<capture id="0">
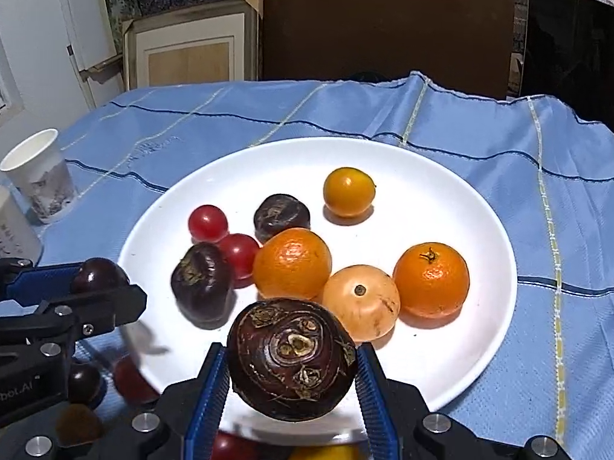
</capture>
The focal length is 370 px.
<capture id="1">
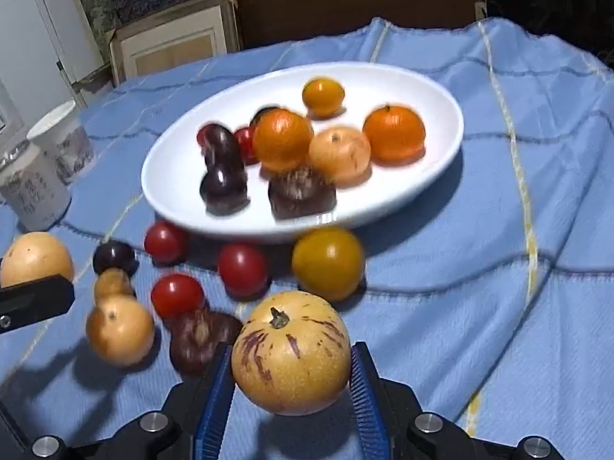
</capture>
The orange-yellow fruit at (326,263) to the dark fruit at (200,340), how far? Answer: 7.2 cm.
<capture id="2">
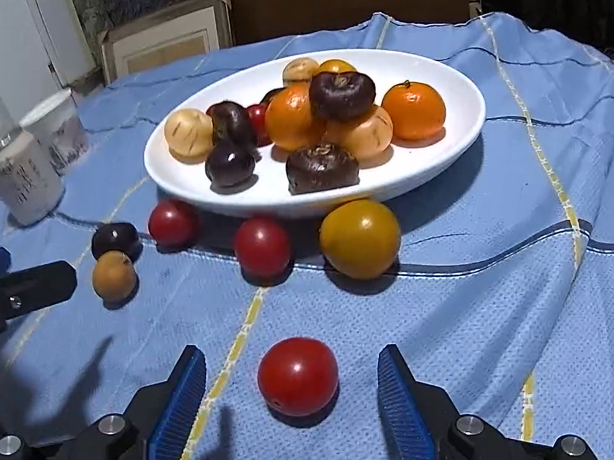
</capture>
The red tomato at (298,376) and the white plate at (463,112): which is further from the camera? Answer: The white plate.
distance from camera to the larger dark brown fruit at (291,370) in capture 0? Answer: 10.5 cm.
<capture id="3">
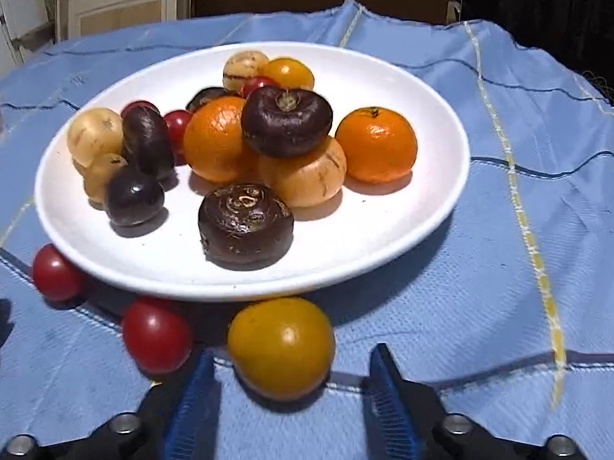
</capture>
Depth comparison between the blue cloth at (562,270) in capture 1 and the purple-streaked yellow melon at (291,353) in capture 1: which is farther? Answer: The blue cloth.
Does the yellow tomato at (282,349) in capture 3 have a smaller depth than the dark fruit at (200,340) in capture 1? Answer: Yep.
